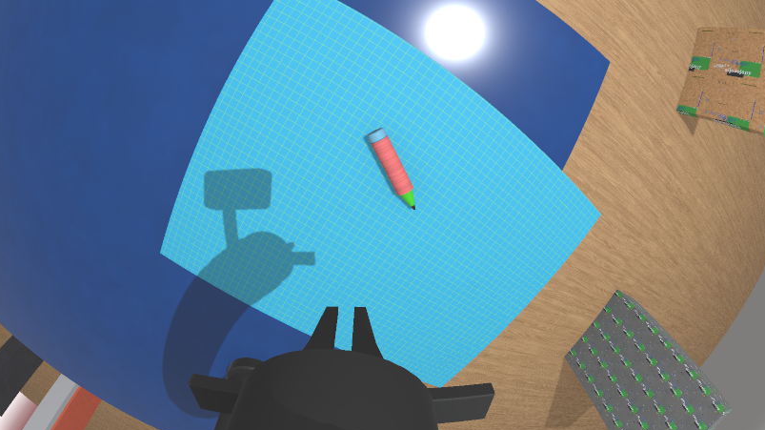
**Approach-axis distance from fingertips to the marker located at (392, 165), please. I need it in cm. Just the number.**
19.4

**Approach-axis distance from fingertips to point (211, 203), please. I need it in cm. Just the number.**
20.9

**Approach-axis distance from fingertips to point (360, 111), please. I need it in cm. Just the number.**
21.0

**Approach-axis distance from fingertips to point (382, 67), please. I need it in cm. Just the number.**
20.8

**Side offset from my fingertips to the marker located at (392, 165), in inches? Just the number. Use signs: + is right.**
1.4

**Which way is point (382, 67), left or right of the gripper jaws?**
right

